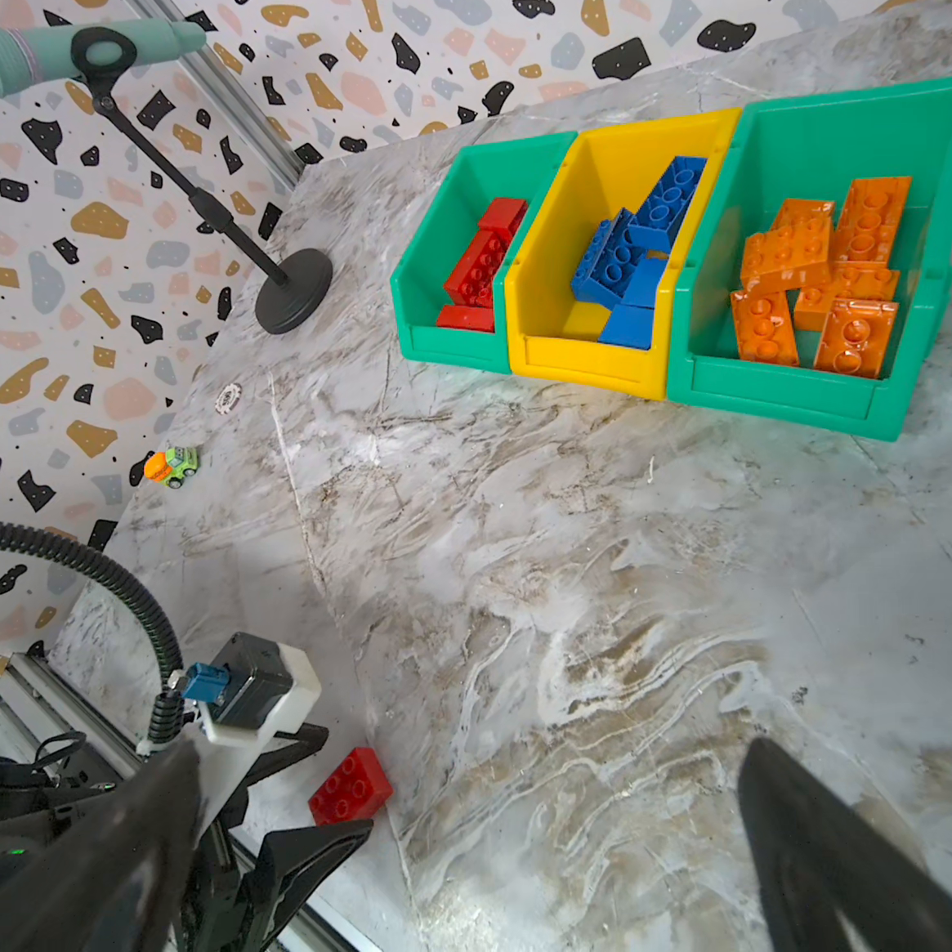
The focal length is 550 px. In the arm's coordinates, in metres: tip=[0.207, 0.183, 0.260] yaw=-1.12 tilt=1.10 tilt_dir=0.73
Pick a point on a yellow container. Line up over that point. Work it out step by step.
Yellow container: pixel (615, 163)
Spot straight below the gripper: (705, 815)
Offset right in the picture ≈ 0.029 m (measured in the arm's xy plane; from this camera angle, the point appears left of the landing spot)
Offset up in the picture ≈ 0.404 m
Picture right, in the arm's axes = (cos(yaw), sin(yaw)) = (cos(-1.12), sin(-1.12)) = (0.436, -0.900)
Picture up, in the arm's axes = (-sin(yaw), cos(yaw)) = (0.900, 0.436)
Move = offset right × picture right + offset up × picture up = 0.029 × (0.436, -0.900) + 0.404 × (0.900, 0.436) = (0.376, 0.150) m
New position = tip + move = (0.207, 0.183) + (0.376, 0.150) = (0.583, 0.333) m
Distance to move = √(0.376² + 0.150²) = 0.405 m
Already lined up (within 0.02 m)? 0.405 ≥ 0.02, so no
